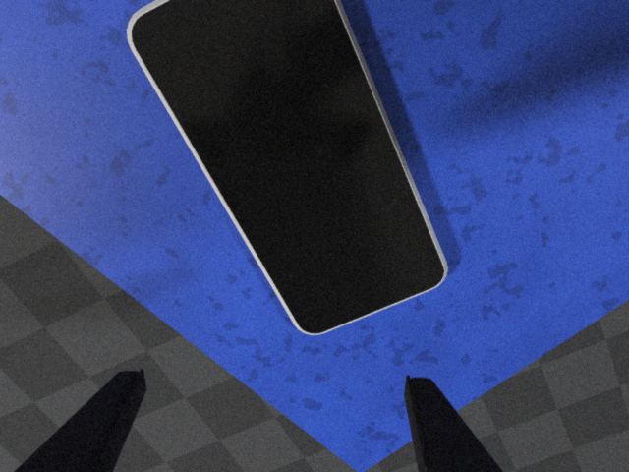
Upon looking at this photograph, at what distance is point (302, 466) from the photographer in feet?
0.95

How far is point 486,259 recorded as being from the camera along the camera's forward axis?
0.774 ft

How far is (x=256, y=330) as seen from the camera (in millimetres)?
248

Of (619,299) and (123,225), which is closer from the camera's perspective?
(123,225)

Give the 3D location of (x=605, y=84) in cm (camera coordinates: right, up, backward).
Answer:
(11.1, 5.8, -20.4)

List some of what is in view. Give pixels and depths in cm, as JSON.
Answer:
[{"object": "phone", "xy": [294, 149], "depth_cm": 20.2}]

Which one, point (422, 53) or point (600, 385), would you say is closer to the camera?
point (422, 53)

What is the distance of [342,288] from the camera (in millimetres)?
230

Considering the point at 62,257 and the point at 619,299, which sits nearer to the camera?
the point at 62,257

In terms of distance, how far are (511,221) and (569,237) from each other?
2.8 centimetres

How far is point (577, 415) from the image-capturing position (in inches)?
11.04

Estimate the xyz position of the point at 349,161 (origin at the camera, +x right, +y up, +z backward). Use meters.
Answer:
(0.013, 0.028, -0.205)

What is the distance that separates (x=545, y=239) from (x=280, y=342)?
128mm

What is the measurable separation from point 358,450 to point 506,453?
82mm

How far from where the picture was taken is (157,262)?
23.0cm

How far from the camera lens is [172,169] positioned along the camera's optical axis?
0.21m

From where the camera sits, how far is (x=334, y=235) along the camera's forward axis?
21.8cm

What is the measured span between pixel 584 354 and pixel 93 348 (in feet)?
0.77
